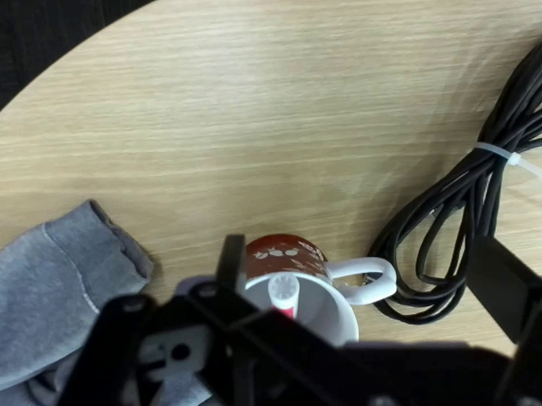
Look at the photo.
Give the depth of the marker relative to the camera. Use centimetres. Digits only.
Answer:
25.8
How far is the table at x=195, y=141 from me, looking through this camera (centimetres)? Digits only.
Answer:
33.0
